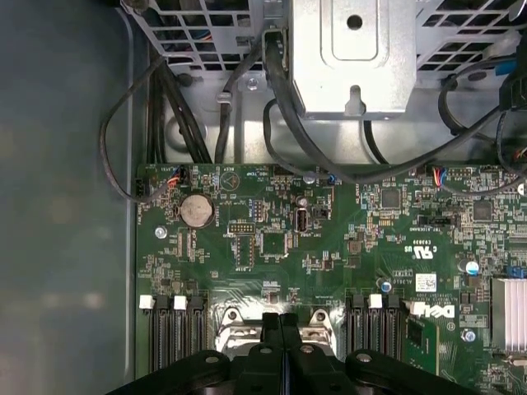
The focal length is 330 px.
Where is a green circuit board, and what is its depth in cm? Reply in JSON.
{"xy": [255, 240], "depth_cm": 20.8}
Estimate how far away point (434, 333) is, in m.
0.172
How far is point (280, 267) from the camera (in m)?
0.207
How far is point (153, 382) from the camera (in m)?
0.092
